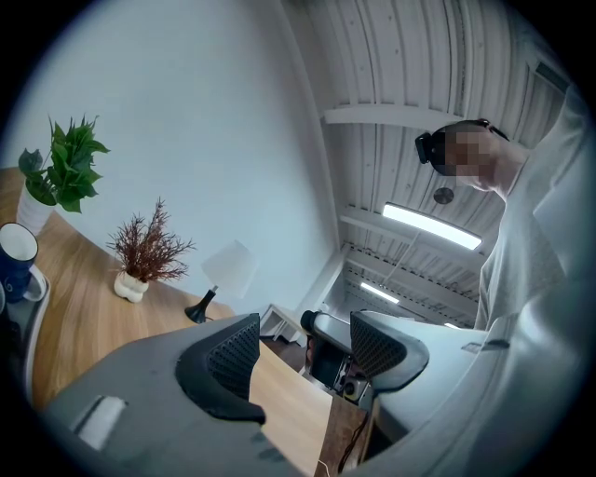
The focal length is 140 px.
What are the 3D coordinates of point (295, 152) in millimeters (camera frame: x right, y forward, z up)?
(-55, 1393, 945)

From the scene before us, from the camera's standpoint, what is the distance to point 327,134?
1.479 m

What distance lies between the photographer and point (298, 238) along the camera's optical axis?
1.942 meters

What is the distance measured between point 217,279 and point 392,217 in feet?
5.639

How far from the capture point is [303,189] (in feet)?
5.583

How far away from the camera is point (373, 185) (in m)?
1.974

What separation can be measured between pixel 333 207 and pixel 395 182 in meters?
1.019

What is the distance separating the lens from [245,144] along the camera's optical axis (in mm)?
965

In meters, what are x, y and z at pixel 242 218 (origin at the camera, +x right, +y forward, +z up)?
(-0.519, 1.194, 0.181)

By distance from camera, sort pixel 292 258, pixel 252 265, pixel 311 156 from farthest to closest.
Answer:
pixel 292 258, pixel 311 156, pixel 252 265

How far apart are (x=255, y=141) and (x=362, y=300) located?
446.8 cm

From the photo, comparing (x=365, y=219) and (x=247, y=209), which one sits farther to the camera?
(x=365, y=219)

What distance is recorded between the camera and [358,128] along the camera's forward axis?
56.45 inches

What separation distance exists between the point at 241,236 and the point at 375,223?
6.899 ft

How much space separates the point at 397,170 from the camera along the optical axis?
1.543m

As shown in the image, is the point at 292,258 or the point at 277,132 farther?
the point at 292,258

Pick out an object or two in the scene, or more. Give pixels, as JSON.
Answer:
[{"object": "blue cup", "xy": [17, 256]}]

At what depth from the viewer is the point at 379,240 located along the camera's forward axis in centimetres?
267.1
